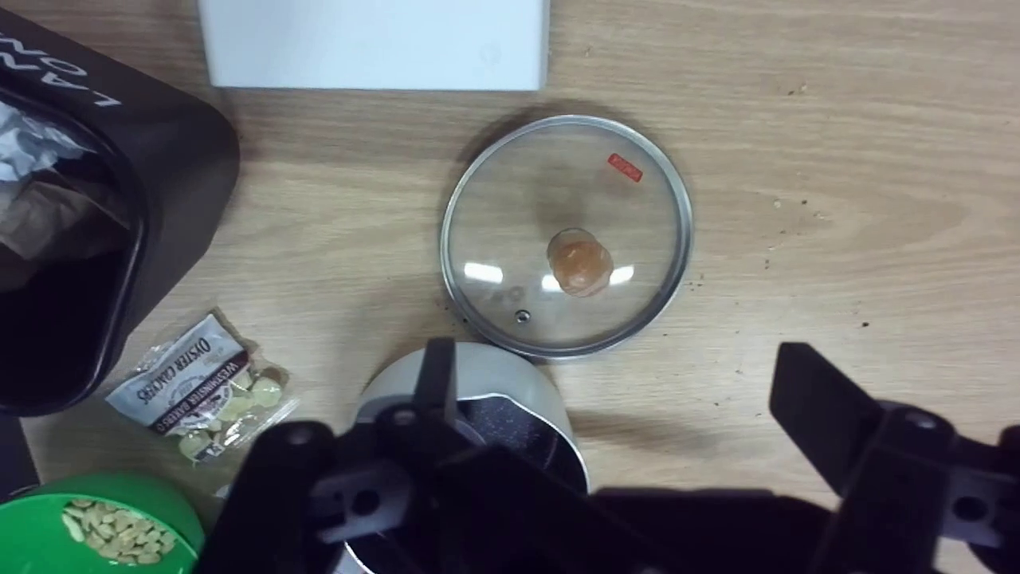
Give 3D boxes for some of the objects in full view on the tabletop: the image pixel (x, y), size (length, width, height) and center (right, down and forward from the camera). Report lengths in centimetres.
- glass pot lid: [566, 237]; [16.7, 16.5, 7.0]; [4.4, -1.7, 37.0] cm

